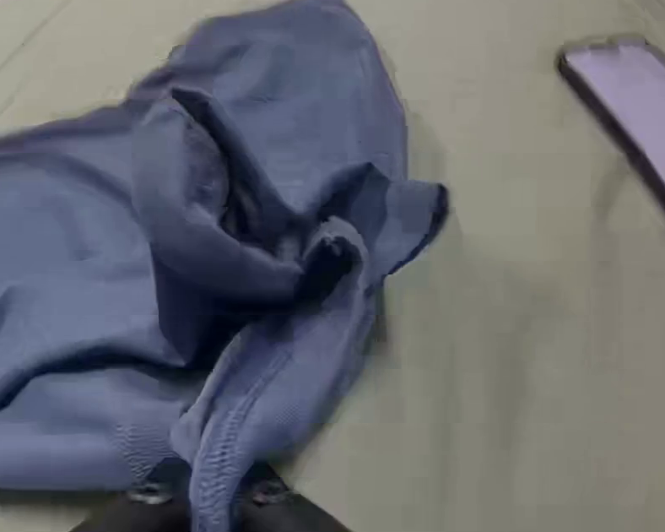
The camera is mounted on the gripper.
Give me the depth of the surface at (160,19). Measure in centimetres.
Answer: Estimated at 43.1 centimetres.
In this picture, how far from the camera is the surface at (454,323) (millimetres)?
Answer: 193 millimetres or so.
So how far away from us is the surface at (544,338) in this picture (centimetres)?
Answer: Around 18.3 centimetres.
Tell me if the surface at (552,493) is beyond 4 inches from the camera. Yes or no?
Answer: Yes.
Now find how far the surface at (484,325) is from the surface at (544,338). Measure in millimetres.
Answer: The distance is about 25 millimetres.
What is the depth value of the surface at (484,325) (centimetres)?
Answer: Looks like 19.0 centimetres.
